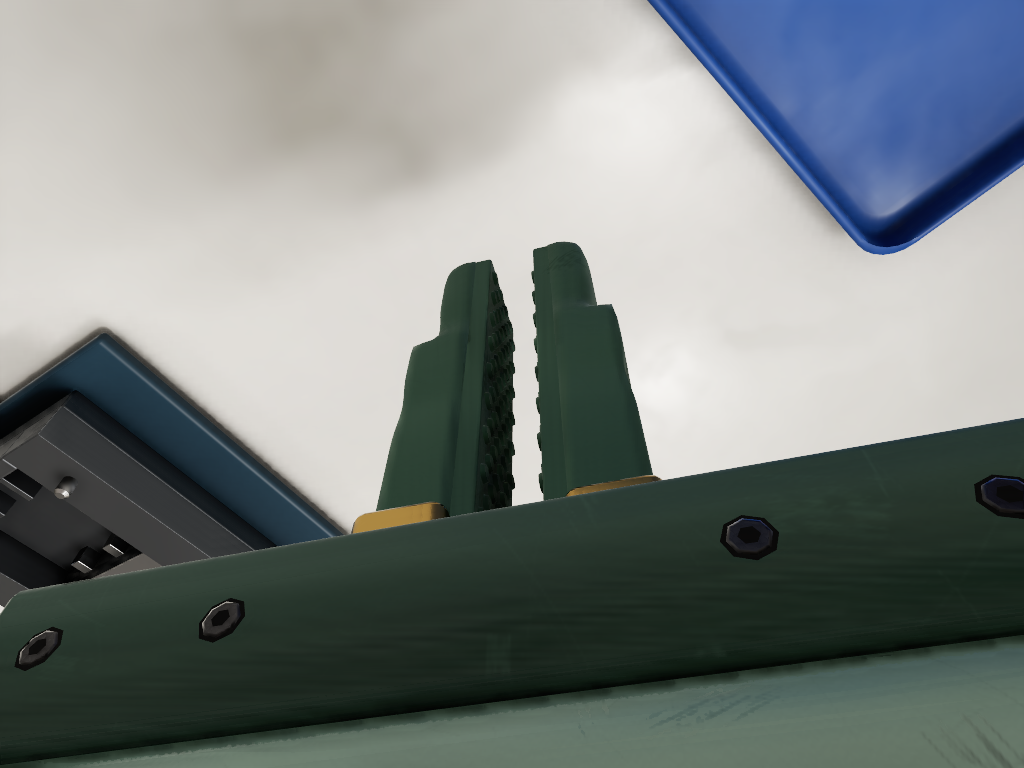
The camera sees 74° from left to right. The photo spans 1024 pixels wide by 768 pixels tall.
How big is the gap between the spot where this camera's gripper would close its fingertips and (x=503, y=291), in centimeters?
7.9

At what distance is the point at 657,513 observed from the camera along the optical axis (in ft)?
0.21

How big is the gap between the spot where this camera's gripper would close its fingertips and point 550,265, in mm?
18

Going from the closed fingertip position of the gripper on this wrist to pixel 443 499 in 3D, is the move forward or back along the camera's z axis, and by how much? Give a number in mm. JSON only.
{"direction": "back", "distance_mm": 62}

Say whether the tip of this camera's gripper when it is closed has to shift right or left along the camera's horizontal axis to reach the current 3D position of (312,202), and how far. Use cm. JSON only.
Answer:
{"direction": "left", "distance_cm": 6.4}

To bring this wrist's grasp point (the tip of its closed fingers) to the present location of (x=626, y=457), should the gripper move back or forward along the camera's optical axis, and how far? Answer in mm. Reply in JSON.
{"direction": "back", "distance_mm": 64}

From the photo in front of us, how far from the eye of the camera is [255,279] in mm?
227

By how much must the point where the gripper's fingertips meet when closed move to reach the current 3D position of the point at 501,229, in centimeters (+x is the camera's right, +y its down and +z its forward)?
(-0.6, -2.9, 6.4)

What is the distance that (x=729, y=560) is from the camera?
0.06 meters

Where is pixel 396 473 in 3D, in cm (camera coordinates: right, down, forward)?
(-1.6, 1.3, 9.6)

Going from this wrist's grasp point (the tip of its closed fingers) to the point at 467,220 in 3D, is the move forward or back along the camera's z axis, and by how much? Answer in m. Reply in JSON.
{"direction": "forward", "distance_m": 0.062}

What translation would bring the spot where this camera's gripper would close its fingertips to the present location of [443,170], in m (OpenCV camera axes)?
(-0.023, -0.044, 0.053)

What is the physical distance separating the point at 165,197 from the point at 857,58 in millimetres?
204

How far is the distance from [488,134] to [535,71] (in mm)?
22

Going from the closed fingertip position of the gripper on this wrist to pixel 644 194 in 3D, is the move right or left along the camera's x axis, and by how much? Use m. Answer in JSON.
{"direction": "right", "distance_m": 0.038}

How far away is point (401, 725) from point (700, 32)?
180mm

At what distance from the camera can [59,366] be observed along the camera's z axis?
241mm

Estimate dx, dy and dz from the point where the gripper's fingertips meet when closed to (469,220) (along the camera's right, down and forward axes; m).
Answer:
(-0.016, -0.031, 0.062)

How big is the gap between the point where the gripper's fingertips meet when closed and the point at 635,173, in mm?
76

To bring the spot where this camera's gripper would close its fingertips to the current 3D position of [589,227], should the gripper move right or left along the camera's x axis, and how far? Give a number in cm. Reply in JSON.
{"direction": "right", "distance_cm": 2.2}
